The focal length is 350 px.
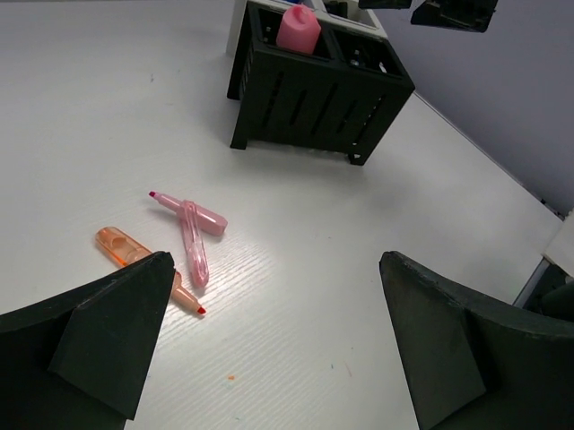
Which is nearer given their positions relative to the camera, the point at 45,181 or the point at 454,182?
the point at 45,181

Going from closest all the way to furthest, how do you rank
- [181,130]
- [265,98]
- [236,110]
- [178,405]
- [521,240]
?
[178,405] < [265,98] < [181,130] < [236,110] < [521,240]

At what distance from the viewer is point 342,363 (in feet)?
1.034

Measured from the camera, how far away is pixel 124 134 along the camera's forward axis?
388 mm

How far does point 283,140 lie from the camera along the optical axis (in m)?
0.432

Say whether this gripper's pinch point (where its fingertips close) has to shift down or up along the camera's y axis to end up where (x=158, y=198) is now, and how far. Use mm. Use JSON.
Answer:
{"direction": "up", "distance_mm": 37}

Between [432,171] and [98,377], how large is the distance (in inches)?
21.19

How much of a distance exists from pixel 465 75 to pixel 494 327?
736 millimetres

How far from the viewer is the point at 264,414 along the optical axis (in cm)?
27.1

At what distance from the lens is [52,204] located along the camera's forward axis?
0.314 meters

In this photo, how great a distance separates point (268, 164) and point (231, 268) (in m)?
0.155

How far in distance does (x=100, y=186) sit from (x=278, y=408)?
10.30 inches

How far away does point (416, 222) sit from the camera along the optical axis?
1.506ft

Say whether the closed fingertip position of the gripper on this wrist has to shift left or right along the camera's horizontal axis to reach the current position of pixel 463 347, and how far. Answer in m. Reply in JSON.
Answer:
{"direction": "right", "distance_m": 0.046}

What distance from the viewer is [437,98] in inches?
28.57

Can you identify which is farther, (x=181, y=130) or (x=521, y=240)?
(x=521, y=240)

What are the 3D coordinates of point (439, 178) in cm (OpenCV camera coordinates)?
(23.1, -6.4, 53.7)

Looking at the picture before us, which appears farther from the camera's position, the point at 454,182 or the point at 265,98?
the point at 454,182

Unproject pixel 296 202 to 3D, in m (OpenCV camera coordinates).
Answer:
(0.008, -0.021, 0.413)

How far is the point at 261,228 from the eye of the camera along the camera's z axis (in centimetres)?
37.4

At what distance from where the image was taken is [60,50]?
0.436 meters

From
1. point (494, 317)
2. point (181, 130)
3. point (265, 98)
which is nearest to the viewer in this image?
point (494, 317)

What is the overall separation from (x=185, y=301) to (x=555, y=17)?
0.684 m

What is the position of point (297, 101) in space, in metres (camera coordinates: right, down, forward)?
(0.009, -0.131, 0.387)

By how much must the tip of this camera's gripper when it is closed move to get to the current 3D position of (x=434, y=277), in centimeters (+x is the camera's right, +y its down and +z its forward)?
(5.1, 0.2, -4.1)

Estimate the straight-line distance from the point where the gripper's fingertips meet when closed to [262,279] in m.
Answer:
0.195

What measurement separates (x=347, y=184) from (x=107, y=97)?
313 mm
